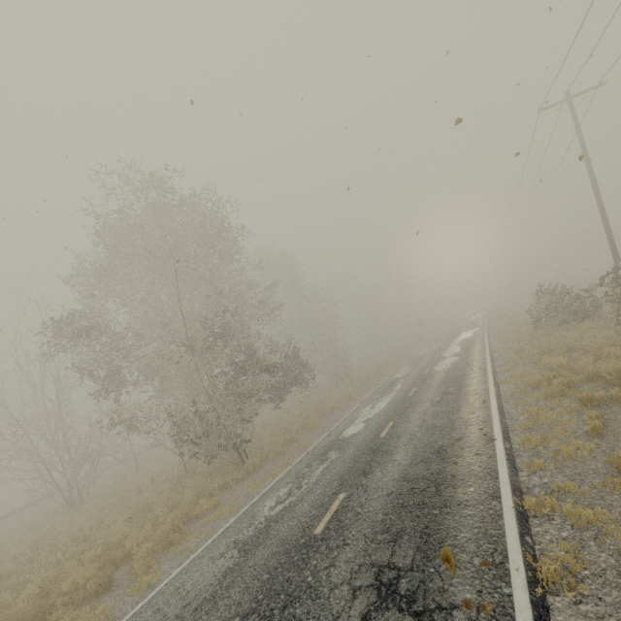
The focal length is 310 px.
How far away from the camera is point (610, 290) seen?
44.0ft

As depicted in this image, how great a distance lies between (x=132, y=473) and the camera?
81.5ft

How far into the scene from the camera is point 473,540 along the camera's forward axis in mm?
4832

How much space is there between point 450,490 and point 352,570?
101 inches

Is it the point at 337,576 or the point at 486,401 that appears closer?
the point at 337,576

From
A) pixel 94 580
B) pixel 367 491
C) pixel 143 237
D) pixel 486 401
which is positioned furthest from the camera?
pixel 143 237

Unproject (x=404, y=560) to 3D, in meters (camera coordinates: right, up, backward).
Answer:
(1.48, -3.94, -4.90)

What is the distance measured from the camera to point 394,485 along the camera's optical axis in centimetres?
725

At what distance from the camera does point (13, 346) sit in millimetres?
20609

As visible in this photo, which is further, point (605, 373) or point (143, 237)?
point (143, 237)

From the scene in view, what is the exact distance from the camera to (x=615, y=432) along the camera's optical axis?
657 cm

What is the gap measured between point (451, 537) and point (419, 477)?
7.15ft

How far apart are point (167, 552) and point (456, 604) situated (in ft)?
27.4

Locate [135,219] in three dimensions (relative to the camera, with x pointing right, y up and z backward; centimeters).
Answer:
(-902, 467, -1599)

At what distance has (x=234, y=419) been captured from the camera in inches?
561

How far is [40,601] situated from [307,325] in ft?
99.6

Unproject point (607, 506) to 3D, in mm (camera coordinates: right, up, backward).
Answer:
(4565, -3016, -4766)

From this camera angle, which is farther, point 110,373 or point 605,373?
point 110,373

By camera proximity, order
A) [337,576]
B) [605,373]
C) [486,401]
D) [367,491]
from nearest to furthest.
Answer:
[337,576], [367,491], [605,373], [486,401]

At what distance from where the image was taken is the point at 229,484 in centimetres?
1298

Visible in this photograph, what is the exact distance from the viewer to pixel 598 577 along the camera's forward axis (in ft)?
12.4

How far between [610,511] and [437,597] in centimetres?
299
